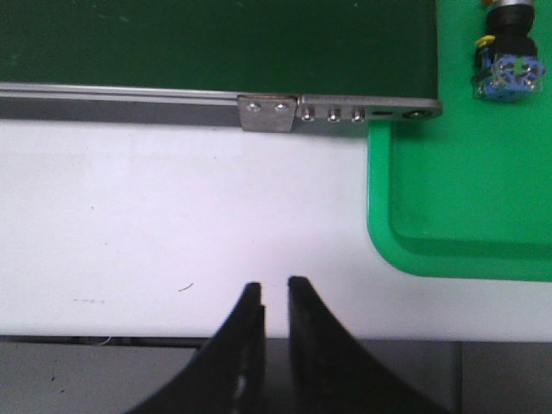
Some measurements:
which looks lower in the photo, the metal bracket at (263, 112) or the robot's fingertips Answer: the robot's fingertips
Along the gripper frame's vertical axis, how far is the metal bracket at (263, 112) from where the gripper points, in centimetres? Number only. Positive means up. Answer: 3.0
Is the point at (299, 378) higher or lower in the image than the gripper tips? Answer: lower
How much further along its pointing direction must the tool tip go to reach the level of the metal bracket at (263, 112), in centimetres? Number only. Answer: 15.3
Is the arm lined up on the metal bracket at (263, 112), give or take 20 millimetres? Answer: no
